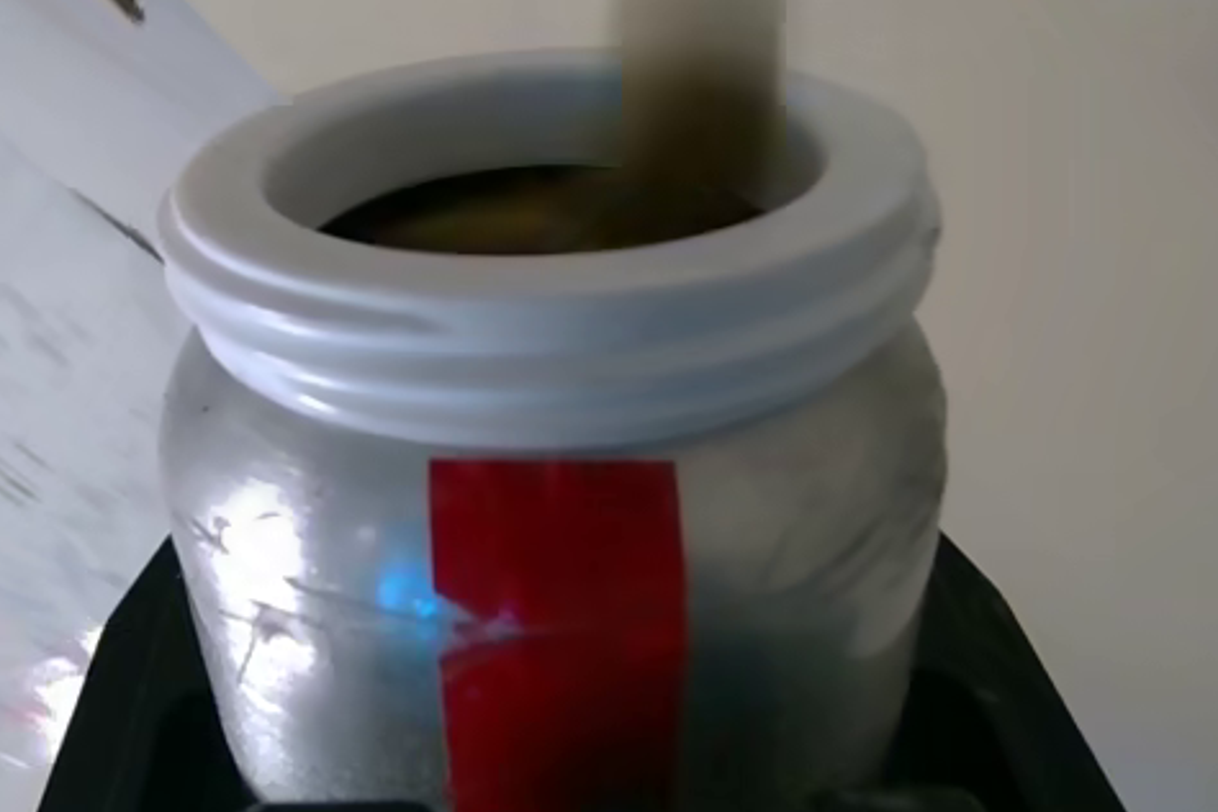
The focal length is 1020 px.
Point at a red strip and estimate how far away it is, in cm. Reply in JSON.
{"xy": [564, 558], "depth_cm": 6.2}
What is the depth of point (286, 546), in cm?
6.8
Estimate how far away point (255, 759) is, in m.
0.08
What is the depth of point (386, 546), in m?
0.06
